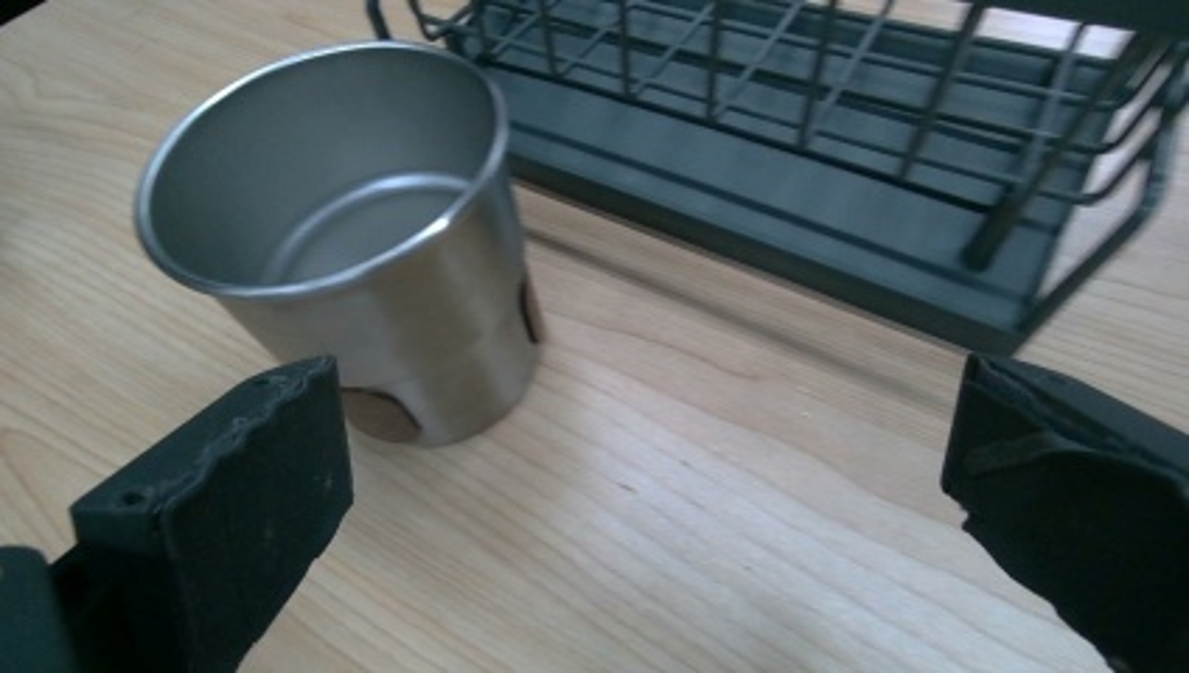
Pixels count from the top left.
Input: I'm curious, is the shiny steel cup narrower than 4 centimeters? Answer yes or no.
Output: No.
Input: To get to the shiny steel cup, must the rack seen at column 915, row 161 move right or left in the picture?
Output: left
